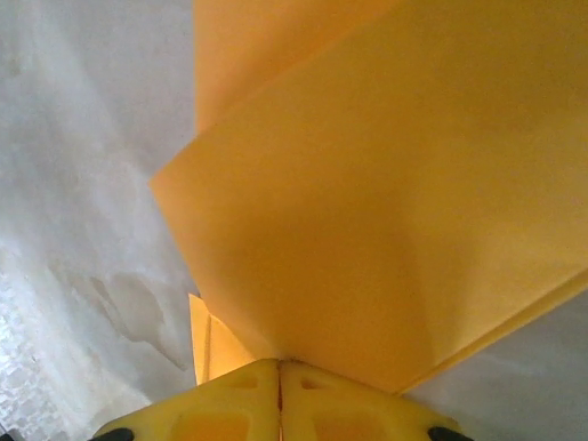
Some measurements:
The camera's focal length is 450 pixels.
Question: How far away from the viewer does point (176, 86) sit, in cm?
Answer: 8.2 centimeters

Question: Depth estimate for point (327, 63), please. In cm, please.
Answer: 6.3 centimeters

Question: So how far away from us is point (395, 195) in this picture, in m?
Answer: 0.066 meters

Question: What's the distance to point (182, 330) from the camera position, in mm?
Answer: 118 millimeters

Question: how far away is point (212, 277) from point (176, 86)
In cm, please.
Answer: 4.1 centimeters

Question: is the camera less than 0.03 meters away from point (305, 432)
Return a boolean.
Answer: false

